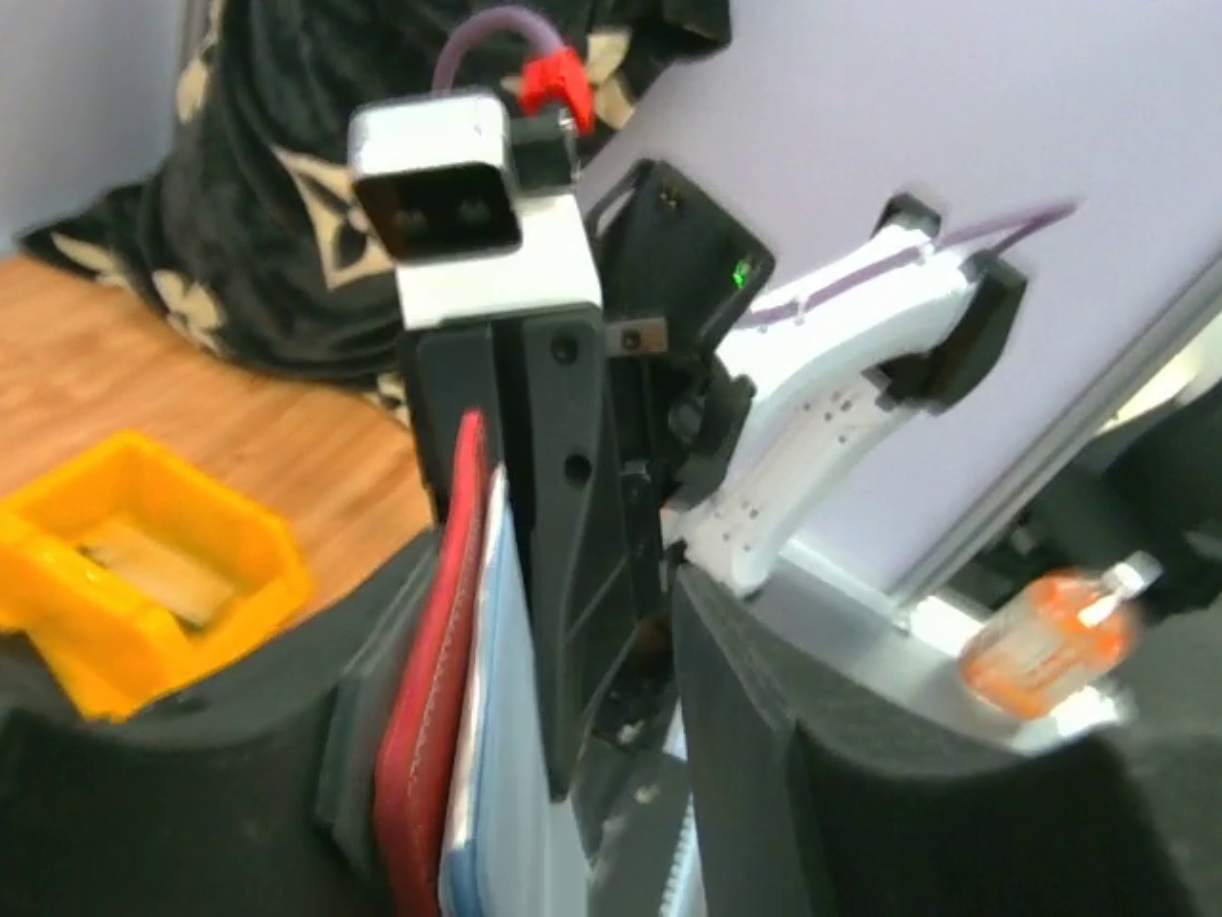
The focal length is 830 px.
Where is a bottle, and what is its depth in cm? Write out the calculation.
Pixel: (1056, 639)
Edge pixels: (974, 693), (1157, 565)
Size in the image = sqrt((1157 - 974)^2 + (693 - 565)^2) = 223 px
True size ≈ 22.2 cm
Depth = focal length * true size / size in the image = 830 * 22.2 / 223 = 82.6 cm
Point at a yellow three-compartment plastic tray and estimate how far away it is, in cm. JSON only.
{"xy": [157, 558], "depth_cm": 63.2}
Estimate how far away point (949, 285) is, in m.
0.452
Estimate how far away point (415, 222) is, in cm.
22.7
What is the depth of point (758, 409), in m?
0.395
